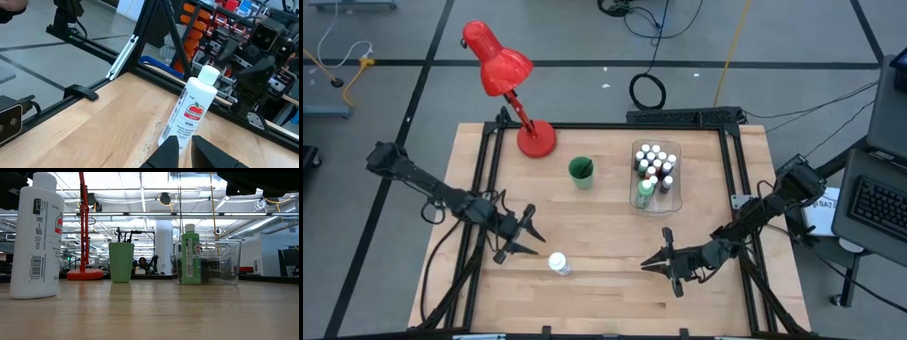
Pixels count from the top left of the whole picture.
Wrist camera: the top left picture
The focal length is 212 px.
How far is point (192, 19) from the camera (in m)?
2.393
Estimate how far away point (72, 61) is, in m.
2.568
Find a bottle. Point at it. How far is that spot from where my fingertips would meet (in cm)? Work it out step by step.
Where the fingertips would meet: pixel (183, 143), depth ≈ 10.9 cm
Bottle: pixel (191, 113), depth ≈ 32.2 cm
Ahead = object depth − fingertip depth = 32.2 − 10.9 = 21.3 cm
Right of the fingertips ≈ 3.3 cm
Down from the fingertips ≈ -0.9 cm
Straight-line distance = √(ahead² + right² + down²) = √(21.3² + 3.3² + (-0.9)²) = 21.6 cm
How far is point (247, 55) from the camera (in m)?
0.413
